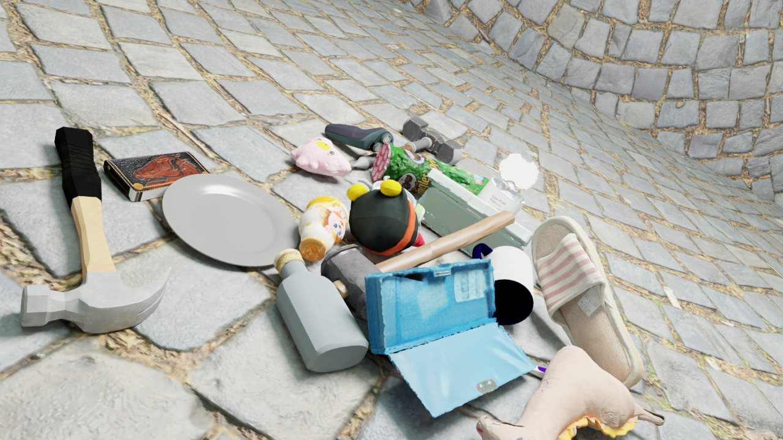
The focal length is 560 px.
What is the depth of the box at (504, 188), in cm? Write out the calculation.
Edge pixels: (525, 159), (495, 208)
Real size across the view ~ 10.3 cm
Size in the image = sqrt((525 - 495)**2 + (208 - 159)**2) = 57 px
Distance from the camera = focal length * real size / size in the image = 560 * 10.3 / 57 = 101.2 cm
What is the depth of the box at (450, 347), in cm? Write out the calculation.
Edge pixels: (377, 272), (437, 417)
Real size across the view ~ 19.0 cm
Size in the image = sqrt((437 - 377)**2 + (417 - 272)**2) = 157 px
Distance from the camera = focal length * real size / size in the image = 560 * 19.0 / 157 = 67.8 cm
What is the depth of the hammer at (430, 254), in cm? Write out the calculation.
Edge pixels: (337, 290), (512, 215)
Real size across the view ~ 26.1 cm
Size in the image = sqrt((512 - 337)**2 + (290 - 215)**2) = 190 px
Distance from the camera = focal length * real size / size in the image = 560 * 26.1 / 190 = 76.9 cm
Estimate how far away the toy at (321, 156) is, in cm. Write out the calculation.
Edge pixels: (291, 157), (345, 157)
Real size across the view ~ 9.1 cm
Size in the image = 345 - 291 = 54 px
Distance from the camera = focal length * real size / size in the image = 560 * 9.1 / 54 = 94.4 cm
